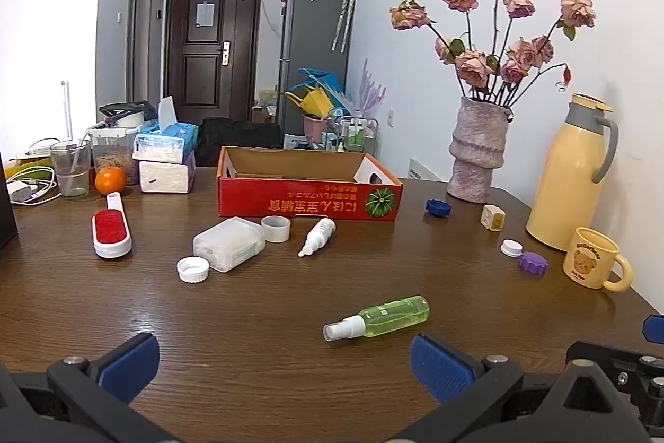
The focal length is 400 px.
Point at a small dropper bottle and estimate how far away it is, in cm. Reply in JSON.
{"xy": [318, 236], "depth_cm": 59.4}
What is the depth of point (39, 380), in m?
0.08
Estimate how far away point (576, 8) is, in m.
0.50
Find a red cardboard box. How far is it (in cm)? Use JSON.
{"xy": [309, 198], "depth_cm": 69.0}
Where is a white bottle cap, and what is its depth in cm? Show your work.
Position in the image: (194, 269)
Endpoints: (176, 269), (209, 269)
Apparent size = 209 - 176 = 33 px
Actual size ≈ 4.4 cm
Distance from the camera = focal length * actual size / apparent size = 400 * 4.4 / 33 = 53.3 cm
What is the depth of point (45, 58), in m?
2.42
